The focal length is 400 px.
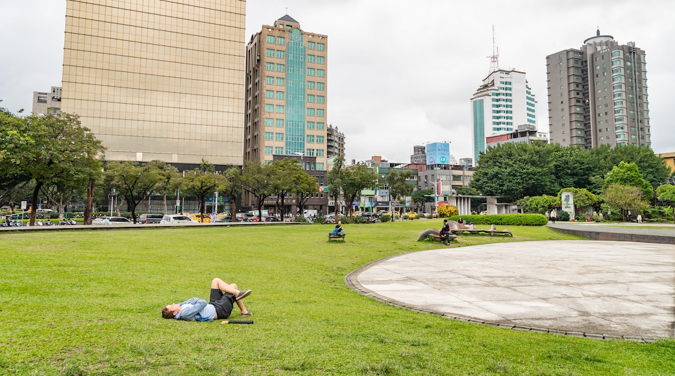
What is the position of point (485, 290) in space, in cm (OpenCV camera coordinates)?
(381, 264, 1027)

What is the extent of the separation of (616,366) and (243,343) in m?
4.84

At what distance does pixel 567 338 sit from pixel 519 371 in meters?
1.98

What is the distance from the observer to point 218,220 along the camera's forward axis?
60.0 m

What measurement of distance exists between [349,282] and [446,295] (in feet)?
9.93

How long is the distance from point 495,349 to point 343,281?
646 centimetres

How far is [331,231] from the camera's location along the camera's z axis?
31.2 m

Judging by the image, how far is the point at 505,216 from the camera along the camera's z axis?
38406 mm

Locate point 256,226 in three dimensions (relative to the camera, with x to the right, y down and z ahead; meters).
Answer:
(-7.52, 3.59, 37.22)

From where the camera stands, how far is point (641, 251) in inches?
794

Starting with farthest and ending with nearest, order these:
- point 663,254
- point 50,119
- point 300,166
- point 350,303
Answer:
point 300,166 > point 50,119 > point 663,254 > point 350,303

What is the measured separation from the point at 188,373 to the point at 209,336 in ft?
4.15

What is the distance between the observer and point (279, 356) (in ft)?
16.6

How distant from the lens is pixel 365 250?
19.8 metres

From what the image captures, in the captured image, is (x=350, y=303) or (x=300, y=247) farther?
(x=300, y=247)

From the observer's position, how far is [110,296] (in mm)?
7770

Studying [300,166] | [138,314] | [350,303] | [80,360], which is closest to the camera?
[80,360]

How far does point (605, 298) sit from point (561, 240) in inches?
835

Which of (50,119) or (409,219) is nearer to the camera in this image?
(50,119)

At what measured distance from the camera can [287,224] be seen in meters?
41.5

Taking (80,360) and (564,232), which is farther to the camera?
(564,232)

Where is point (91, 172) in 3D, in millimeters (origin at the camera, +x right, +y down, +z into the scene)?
(-19859, -1233, 32344)

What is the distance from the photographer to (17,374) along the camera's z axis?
4133 mm
